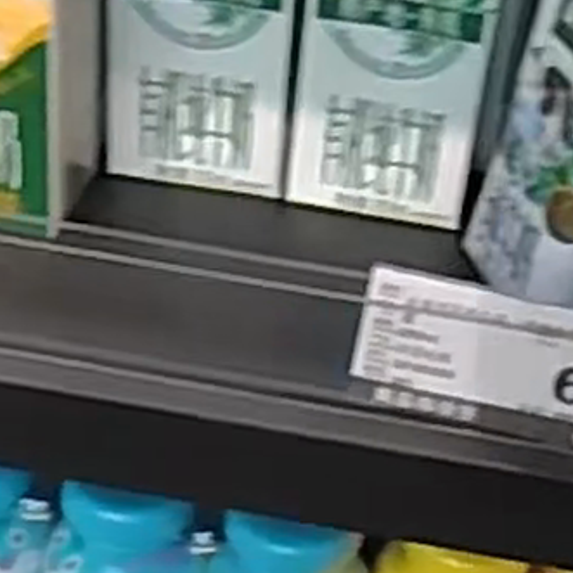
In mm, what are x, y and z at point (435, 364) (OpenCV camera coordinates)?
(36, 19, 313)

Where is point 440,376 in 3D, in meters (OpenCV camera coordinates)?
(0.038, 0.022, 0.314)

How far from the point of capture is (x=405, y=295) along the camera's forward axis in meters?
0.304

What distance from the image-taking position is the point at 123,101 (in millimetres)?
396

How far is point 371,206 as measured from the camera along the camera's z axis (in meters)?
0.400

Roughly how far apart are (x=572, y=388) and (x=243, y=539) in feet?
0.478

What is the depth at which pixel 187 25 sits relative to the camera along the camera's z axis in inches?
15.04

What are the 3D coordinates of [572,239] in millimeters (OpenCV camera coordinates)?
(73, -12, 328)

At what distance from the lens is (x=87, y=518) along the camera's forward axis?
42.2 cm

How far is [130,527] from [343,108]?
15.3 cm

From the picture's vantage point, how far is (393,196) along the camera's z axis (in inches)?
15.61

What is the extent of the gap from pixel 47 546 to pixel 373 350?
0.185 m

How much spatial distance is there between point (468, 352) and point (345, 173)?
103 mm

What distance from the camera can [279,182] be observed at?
0.403 meters

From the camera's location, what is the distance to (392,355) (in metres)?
0.313

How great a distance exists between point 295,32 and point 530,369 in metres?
0.129

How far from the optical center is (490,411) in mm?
318
